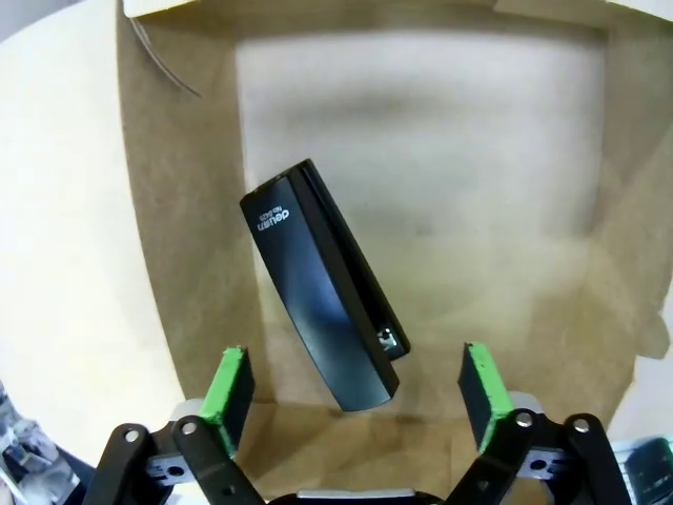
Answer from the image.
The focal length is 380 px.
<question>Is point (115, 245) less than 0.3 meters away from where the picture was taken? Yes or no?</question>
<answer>yes</answer>
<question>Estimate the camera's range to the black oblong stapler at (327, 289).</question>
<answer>0.166 meters</answer>
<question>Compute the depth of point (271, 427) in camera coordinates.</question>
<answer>0.232 meters</answer>
